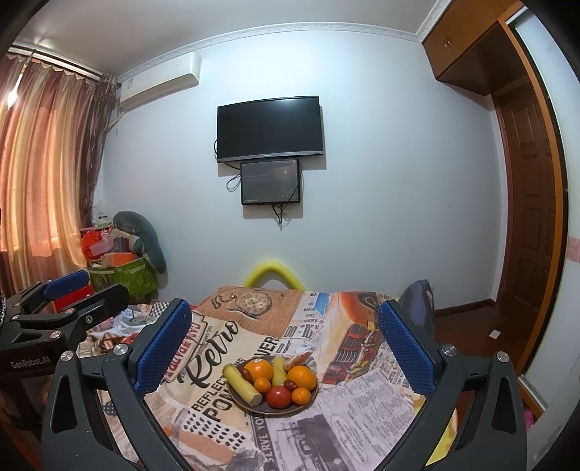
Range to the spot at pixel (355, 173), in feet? 4.6
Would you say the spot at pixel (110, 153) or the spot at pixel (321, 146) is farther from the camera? spot at pixel (110, 153)
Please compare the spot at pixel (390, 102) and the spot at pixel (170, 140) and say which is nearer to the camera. spot at pixel (390, 102)
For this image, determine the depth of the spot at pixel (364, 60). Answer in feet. 4.1
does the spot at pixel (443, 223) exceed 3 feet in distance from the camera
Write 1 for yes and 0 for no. 1
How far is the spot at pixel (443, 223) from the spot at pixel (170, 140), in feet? 7.3
